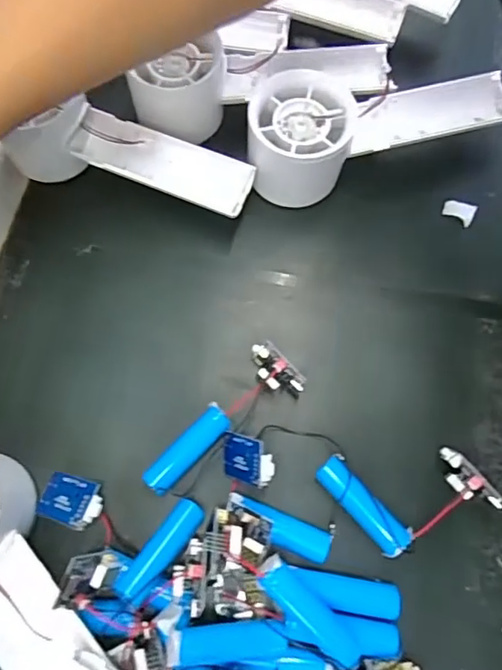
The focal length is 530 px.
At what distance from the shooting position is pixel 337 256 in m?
0.32

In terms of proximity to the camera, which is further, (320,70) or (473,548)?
(320,70)

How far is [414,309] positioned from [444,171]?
3.64 inches

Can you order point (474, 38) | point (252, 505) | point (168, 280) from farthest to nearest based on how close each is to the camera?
1. point (474, 38)
2. point (168, 280)
3. point (252, 505)

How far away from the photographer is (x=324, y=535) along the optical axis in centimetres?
26.4

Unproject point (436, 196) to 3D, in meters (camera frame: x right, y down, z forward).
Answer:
(0.112, -0.086, 0.327)

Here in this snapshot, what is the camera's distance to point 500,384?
0.969 feet

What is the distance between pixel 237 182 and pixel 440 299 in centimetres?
13.3

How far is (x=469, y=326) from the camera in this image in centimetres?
30.4

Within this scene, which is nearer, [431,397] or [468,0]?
[431,397]

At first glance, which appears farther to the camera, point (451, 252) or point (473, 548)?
point (451, 252)

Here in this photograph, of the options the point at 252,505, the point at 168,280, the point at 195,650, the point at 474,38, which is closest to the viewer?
the point at 195,650

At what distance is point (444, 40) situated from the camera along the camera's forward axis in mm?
351

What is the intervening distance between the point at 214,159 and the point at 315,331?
0.370 ft

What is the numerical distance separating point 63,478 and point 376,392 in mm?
166

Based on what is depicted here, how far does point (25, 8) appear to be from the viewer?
0.664 feet

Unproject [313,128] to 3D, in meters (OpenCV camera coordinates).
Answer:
(0.034, -0.114, 0.285)

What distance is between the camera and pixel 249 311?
0.988ft

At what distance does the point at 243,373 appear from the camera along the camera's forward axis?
0.963ft

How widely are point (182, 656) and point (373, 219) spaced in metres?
0.24

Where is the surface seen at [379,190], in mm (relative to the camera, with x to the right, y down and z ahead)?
(79, -90, 327)

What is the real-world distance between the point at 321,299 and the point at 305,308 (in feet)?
0.04

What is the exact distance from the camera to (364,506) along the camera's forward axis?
0.26 m
